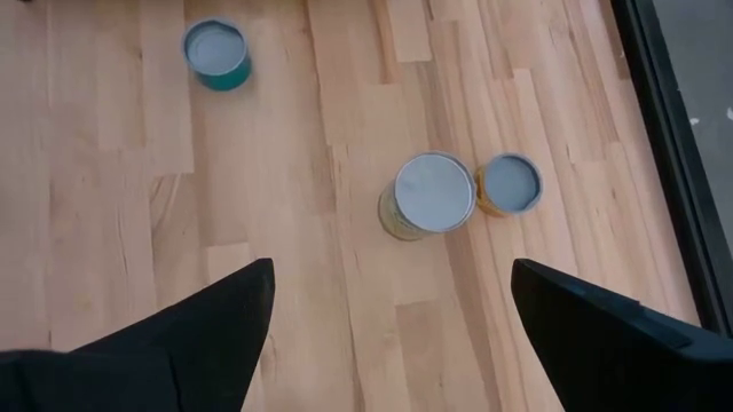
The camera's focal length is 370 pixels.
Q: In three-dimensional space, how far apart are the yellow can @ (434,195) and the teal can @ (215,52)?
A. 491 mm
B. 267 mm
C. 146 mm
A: B.
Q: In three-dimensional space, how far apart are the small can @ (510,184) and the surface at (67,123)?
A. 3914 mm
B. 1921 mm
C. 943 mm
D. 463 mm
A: D.
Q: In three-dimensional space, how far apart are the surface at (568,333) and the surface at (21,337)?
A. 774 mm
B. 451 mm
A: B.
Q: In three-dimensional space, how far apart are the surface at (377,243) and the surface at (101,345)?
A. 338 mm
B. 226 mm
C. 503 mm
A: A.
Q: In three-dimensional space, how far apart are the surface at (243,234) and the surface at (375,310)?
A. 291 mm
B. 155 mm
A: B.
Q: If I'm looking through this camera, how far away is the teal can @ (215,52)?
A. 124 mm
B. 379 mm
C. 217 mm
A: B.
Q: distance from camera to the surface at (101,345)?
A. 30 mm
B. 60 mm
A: B.
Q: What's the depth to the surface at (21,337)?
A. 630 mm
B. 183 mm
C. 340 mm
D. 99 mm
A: C.
